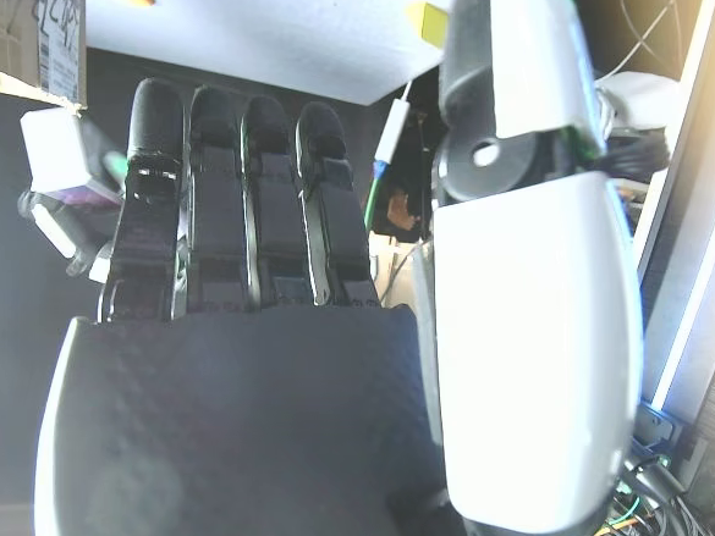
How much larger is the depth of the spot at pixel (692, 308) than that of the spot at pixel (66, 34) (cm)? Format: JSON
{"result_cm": 6.5}
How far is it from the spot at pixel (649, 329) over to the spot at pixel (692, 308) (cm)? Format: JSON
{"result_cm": 4.6}
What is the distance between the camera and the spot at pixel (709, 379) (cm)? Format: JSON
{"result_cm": 30.4}
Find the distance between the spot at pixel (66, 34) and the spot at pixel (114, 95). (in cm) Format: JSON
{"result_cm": 40.3}
